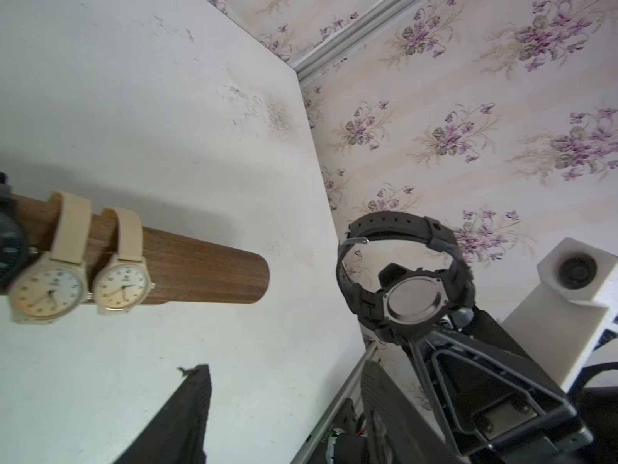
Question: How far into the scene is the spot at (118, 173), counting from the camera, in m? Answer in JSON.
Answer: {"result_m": 0.25}

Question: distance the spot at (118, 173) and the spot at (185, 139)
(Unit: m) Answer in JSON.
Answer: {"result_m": 0.11}

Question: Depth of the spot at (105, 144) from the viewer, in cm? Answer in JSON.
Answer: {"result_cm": 25}

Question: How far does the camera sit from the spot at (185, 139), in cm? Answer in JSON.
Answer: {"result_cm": 33}

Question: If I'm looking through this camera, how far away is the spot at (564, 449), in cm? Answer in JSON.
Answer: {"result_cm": 16}

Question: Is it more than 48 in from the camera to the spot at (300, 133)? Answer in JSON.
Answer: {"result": false}

